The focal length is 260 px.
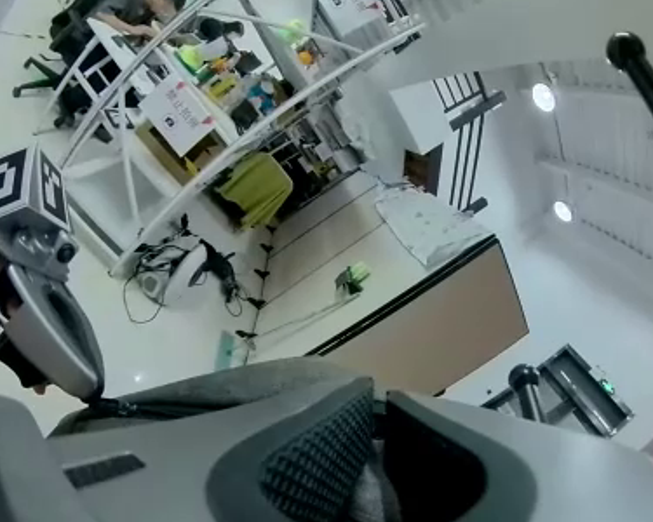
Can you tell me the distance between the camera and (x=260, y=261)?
118.40 inches

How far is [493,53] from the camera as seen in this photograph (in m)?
1.08

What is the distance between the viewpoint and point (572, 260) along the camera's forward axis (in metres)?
3.90

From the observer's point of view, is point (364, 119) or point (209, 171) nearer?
point (209, 171)

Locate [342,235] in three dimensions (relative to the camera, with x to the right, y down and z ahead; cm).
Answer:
(13.4, -22.3, 233.3)

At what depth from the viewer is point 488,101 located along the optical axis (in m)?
3.05

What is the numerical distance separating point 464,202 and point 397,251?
3.25 m

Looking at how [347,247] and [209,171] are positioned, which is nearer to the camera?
[209,171]

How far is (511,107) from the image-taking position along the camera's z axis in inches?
143.61

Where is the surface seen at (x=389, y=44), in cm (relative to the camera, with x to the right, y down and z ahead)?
(22.0, -91.2, 89.8)

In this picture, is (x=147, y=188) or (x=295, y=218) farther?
(x=295, y=218)

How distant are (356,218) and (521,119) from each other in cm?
425.7

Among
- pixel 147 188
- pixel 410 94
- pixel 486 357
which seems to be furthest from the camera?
pixel 410 94

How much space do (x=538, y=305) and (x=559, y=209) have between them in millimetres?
2097

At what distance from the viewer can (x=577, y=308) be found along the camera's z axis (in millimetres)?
3381

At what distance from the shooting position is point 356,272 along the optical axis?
1599mm

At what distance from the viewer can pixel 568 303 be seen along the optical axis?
354.0 cm

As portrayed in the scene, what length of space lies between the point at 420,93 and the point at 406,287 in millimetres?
3054

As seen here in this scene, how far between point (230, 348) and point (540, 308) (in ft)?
16.71

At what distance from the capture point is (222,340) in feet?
5.87

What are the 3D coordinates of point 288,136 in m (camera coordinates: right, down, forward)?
(-0.631, -1.883, 3.875)

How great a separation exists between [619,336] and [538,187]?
11.178 ft

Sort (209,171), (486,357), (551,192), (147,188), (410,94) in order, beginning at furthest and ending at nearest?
(551,192) > (410,94) > (147,188) > (486,357) > (209,171)
